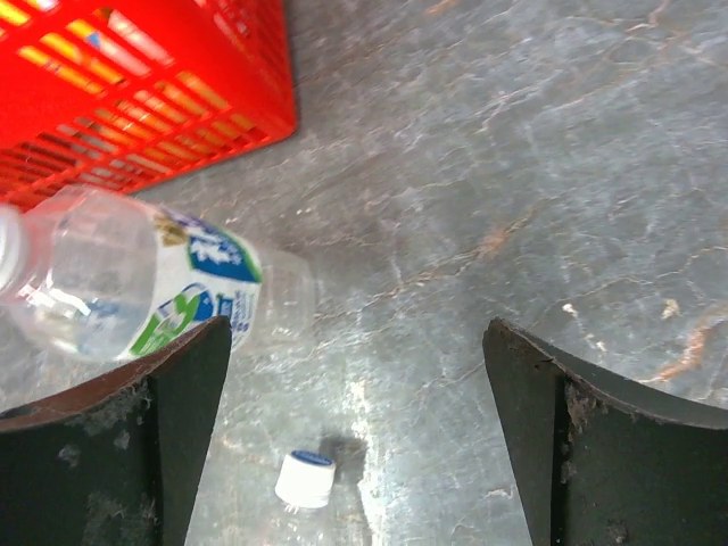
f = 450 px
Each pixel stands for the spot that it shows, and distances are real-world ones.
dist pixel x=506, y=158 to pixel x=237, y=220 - 19.5 centimetres
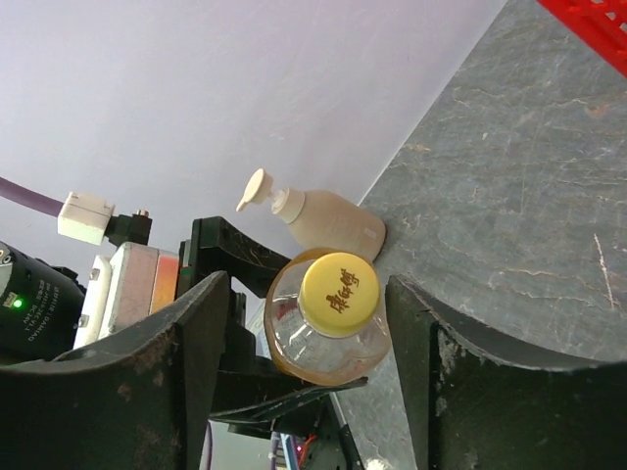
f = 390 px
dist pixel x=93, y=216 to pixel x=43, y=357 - 9.9 centimetres
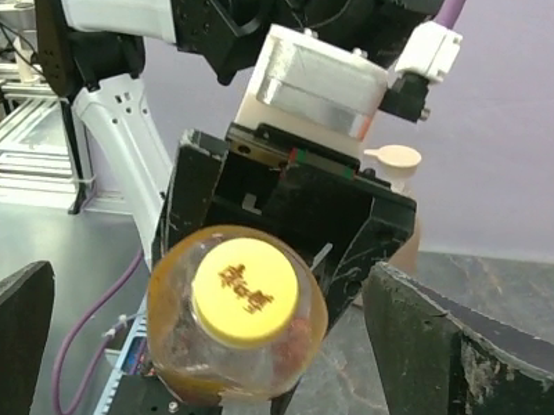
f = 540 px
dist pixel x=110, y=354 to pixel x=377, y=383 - 30.3 centimetres
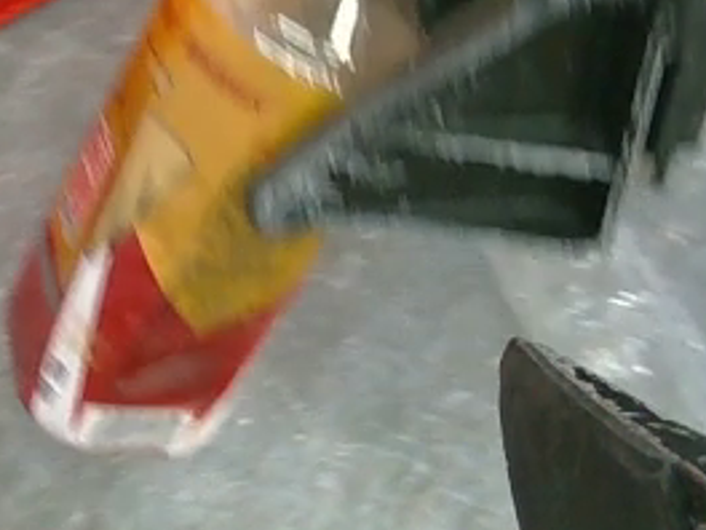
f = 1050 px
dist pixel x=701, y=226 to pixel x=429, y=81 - 44.2 centimetres
